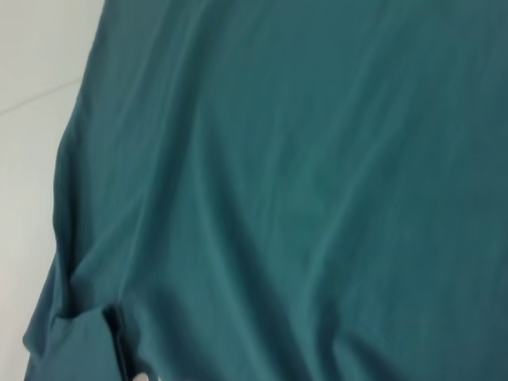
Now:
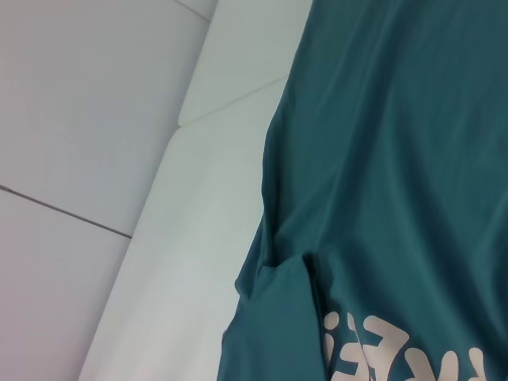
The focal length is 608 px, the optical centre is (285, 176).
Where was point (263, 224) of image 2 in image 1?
[56, 263]
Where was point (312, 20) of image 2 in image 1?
[107, 17]
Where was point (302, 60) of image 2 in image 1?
[97, 64]
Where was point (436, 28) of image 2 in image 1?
[244, 40]
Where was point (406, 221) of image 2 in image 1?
[220, 265]
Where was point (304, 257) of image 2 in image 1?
[105, 311]
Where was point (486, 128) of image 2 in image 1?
[301, 159]
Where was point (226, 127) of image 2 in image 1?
[10, 138]
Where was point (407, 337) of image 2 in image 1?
out of view
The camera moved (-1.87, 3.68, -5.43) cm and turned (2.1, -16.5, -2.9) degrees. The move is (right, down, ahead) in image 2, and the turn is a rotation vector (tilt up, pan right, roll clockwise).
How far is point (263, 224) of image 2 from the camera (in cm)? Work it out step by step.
Match in image 1: (56, 263)
Lens distortion: small
Without the rotation = (56, 263) rotated by (-2.1, 16.5, 2.9) degrees = (236, 273)
Parallax in y = 273 - 224 = 49 px
Pixels from centre = 273 - 176 = 97 px
Depth = (focal length · move down - pixels from centre · move ahead) / parallax = (608 · 3.68 - 97 · (-5.43)) / 49 = (2237.44 - (-526.71)) / 49 = 2764.15 / 49 = 56.4 cm
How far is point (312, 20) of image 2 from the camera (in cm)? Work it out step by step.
Match in image 1: (107, 17)
Lens distortion: small
Without the rotation = (107, 17) rotated by (-2.1, 16.5, 2.9) degrees = (295, 42)
Parallax in y = 42 - 20 = 22 px
Pixels from centre = 42 - 176 = -134 px
Depth = (focal length · move down - pixels from centre · move ahead) / parallax = (608 · 3.68 - (-134) · (-5.43)) / 22 = (2237.44 - 727.62) / 22 = 1509.82 / 22 = 68.6 cm
